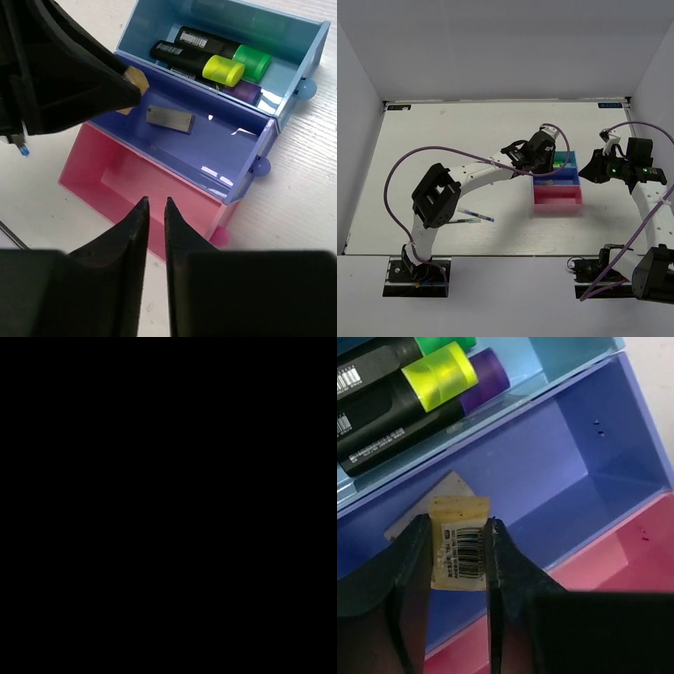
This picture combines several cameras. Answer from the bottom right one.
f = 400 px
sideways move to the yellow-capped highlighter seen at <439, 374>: left 13 mm
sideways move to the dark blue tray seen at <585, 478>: right 78 mm
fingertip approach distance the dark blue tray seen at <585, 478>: 88 mm
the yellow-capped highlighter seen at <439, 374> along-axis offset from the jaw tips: 86 mm
